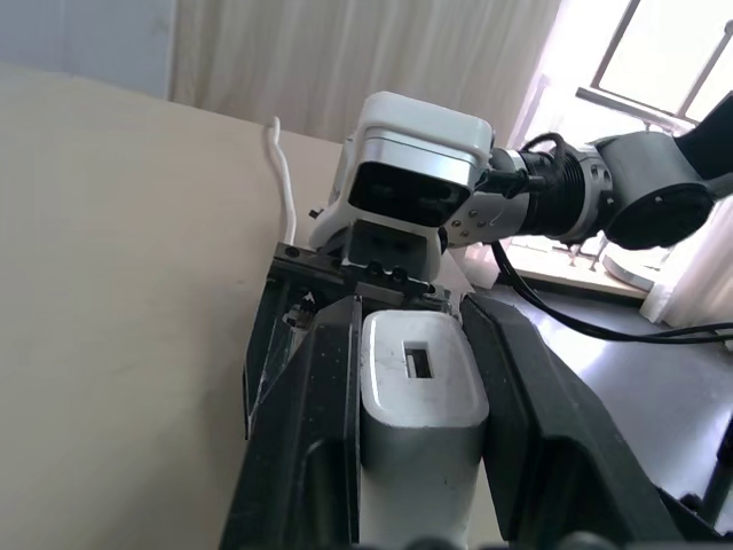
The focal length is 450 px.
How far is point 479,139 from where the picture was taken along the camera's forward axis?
0.493 feet

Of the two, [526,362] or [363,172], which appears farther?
[363,172]

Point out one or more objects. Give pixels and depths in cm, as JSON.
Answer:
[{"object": "small white plastic charger block", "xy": [418, 385], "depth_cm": 8.0}]

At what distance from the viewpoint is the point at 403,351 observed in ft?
0.291

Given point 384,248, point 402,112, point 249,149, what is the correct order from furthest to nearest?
point 249,149 → point 384,248 → point 402,112

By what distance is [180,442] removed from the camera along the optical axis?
0.168m

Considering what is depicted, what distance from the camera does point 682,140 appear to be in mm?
305

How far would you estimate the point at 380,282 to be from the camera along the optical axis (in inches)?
7.64

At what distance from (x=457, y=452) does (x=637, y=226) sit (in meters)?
0.288

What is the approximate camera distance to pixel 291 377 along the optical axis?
71 mm

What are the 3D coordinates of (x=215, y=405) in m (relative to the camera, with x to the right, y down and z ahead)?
(-0.063, 0.053, 0.186)

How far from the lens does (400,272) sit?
0.197 meters

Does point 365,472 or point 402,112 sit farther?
point 402,112

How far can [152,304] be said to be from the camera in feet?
0.758

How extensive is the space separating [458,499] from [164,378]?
0.151m

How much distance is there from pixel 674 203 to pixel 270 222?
286 millimetres

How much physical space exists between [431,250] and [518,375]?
0.148m

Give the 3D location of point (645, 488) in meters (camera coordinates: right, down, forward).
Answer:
(0.036, 0.028, 0.058)
